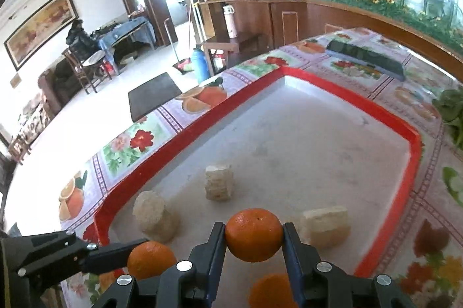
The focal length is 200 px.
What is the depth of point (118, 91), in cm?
205.0
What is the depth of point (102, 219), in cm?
15.8
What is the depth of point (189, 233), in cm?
16.4
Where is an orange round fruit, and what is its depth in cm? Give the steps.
Pixel: (253, 232)
Endpoints: (225, 235), (282, 235)
Span in the image = 282 - 225 = 57 px
Real span: about 3.2 cm
Depth = focal length * real span / span in the image = 200 * 3.2 / 57 = 11.2 cm
